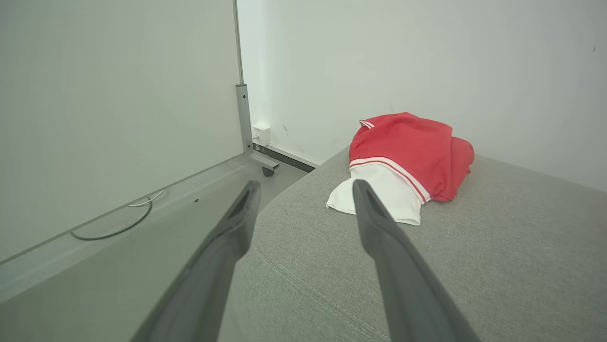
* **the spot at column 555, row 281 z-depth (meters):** 0.23
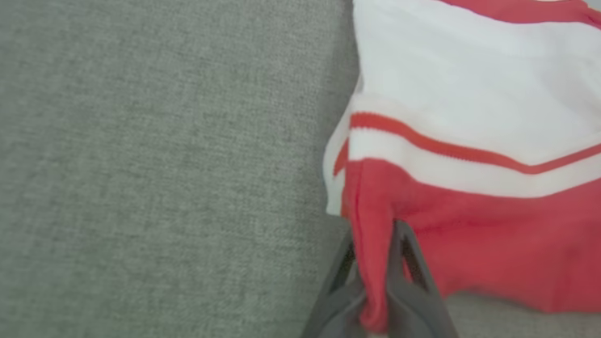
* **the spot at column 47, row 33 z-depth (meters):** 0.14
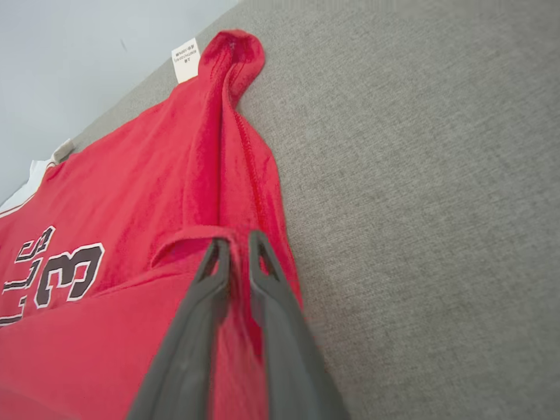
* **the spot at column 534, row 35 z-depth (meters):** 0.14
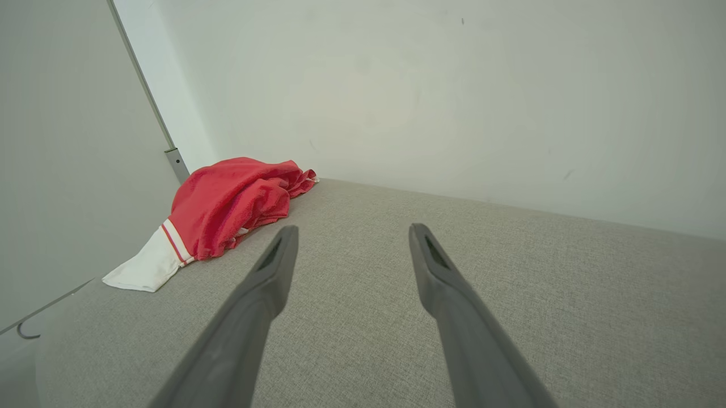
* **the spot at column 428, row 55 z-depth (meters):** 0.49
